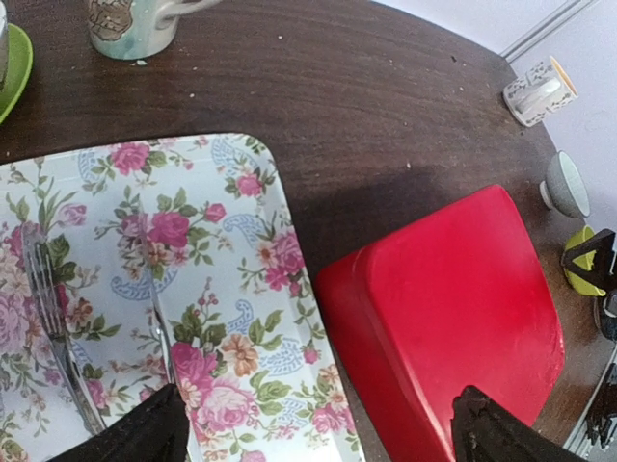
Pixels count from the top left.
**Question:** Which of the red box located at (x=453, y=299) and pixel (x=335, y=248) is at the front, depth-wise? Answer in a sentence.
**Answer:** The closer one is the red box located at (x=453, y=299).

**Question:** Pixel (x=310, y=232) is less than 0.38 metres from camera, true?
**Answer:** Yes.

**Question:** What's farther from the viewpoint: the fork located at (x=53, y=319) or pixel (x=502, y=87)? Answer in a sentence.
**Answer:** The more distant is pixel (x=502, y=87).

